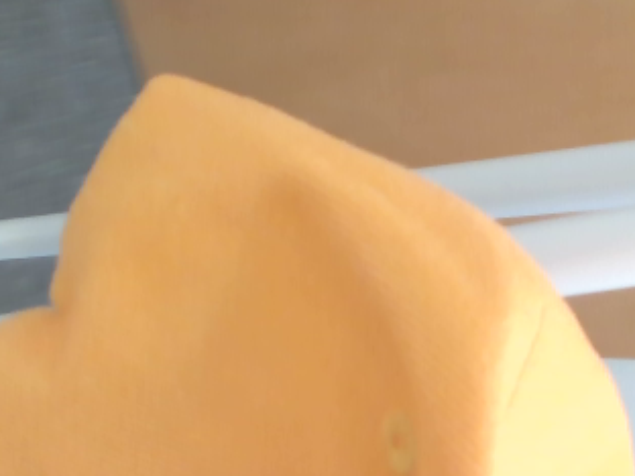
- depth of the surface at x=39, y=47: 174cm
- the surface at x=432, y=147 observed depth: 173cm
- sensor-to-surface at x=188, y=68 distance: 185cm
